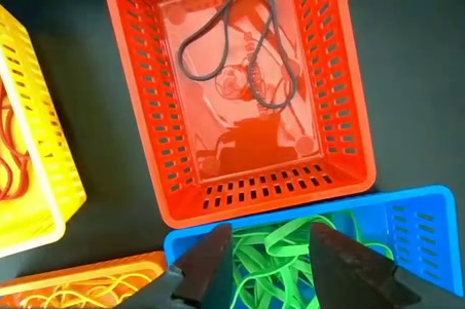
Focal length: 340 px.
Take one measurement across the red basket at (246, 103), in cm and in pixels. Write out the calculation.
True span ≈ 11.4 cm
Edge pixels: (136, 116), (359, 71)
Apparent span = sqrt((359 - 136)^2 + (116 - 71)^2) = 227 px
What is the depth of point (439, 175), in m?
0.225
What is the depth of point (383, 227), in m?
0.228
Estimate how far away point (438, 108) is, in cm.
21.9
